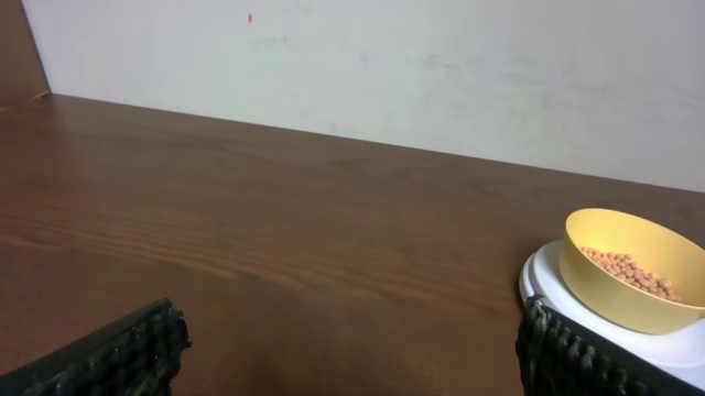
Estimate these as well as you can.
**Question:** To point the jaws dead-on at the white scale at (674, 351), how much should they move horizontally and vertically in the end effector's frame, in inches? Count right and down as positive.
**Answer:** (9.3, 5.7)

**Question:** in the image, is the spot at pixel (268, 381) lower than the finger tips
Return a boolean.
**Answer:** True

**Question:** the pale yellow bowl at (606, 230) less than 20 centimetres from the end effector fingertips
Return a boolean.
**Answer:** False

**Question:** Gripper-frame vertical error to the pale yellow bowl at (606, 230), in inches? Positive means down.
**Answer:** 4.0

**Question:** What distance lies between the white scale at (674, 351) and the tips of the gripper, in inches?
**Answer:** 11.7

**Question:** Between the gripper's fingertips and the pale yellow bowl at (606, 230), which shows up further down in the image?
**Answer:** The gripper's fingertips

